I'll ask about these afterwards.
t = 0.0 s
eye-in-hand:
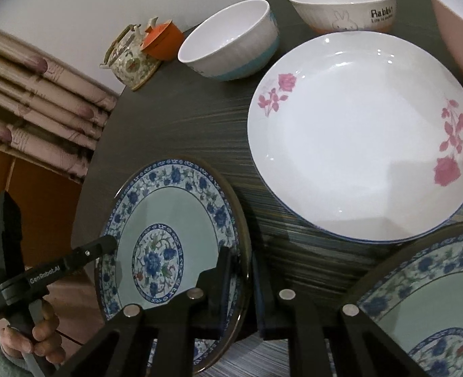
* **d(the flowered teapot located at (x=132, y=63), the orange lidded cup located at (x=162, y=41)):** 9.5 centimetres
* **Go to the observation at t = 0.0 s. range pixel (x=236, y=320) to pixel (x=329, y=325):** 6.0 centimetres
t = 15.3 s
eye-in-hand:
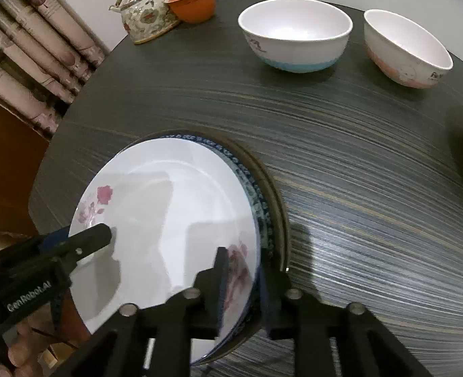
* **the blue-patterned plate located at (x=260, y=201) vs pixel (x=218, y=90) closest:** the blue-patterned plate located at (x=260, y=201)
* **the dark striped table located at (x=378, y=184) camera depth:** 13.8 centimetres
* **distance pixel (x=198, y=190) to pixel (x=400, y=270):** 17.2 centimetres
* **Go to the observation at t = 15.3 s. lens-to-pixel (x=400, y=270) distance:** 11.2 centimetres
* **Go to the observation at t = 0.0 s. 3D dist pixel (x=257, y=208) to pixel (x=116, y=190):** 24.4 centimetres
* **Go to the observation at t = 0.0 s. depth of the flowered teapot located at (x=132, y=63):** 34.2 centimetres
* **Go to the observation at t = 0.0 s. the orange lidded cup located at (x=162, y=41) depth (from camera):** 29.4 centimetres
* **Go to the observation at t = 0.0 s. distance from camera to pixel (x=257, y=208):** 15.2 centimetres
